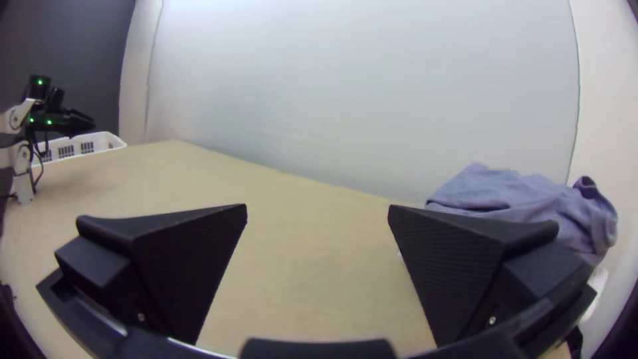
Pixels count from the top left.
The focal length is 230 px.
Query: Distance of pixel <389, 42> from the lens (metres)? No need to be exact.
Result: 0.54 metres.
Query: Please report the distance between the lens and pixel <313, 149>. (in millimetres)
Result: 664 millimetres.
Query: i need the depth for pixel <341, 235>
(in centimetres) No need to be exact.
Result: 36 centimetres.
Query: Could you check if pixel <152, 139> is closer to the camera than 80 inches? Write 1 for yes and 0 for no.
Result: 1
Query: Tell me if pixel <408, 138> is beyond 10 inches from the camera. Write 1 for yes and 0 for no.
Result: 1
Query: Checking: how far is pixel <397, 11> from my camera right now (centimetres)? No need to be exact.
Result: 51 centimetres.
